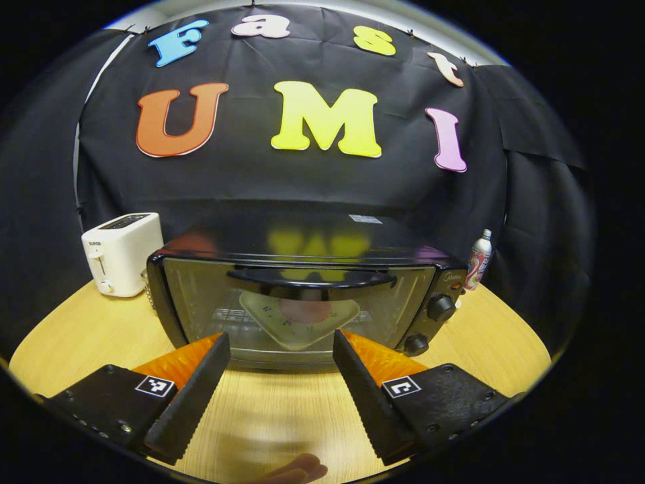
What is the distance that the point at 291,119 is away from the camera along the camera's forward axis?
1.614ft

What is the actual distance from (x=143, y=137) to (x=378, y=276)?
704mm

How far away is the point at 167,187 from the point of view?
18.44 inches

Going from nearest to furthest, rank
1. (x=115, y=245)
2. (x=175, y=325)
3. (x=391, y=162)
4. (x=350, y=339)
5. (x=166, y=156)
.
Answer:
1. (x=350, y=339)
2. (x=175, y=325)
3. (x=115, y=245)
4. (x=166, y=156)
5. (x=391, y=162)

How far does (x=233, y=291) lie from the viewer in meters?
0.166

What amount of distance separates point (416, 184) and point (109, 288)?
85.0cm

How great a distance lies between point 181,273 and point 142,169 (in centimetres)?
55.2

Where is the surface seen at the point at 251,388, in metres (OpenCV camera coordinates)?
(-0.078, 0.207, 0.198)

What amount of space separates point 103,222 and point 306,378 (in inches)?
30.61

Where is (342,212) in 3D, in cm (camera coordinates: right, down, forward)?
(5.9, -9.4, 59.6)

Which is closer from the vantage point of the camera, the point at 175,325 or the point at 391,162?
the point at 175,325

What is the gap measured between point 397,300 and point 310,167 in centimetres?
46.4

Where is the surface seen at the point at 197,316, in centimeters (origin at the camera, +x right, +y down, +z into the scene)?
(-11.8, 8.4, 17.1)

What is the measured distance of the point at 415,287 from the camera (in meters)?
0.193

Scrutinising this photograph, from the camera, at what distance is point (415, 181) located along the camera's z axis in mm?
615

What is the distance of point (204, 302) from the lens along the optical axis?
0.545 feet

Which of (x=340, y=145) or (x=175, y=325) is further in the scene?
(x=340, y=145)

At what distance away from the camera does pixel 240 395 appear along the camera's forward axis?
183 mm

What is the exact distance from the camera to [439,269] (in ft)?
0.615

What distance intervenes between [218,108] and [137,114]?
0.915 ft

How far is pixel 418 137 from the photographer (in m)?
0.571

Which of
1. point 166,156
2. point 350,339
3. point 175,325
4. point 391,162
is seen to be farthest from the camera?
point 391,162

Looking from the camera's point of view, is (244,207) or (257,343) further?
(244,207)
